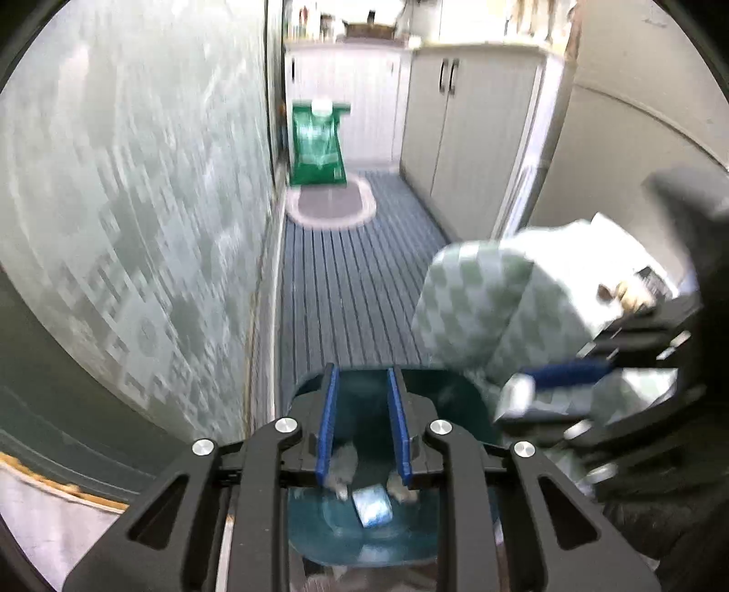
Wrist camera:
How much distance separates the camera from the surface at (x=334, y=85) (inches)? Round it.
40
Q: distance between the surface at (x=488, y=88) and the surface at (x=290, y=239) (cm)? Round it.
81
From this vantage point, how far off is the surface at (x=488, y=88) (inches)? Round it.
22
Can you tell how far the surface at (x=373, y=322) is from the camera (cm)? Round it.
73
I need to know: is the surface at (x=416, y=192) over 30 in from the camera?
yes
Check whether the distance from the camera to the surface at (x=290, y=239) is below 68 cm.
no
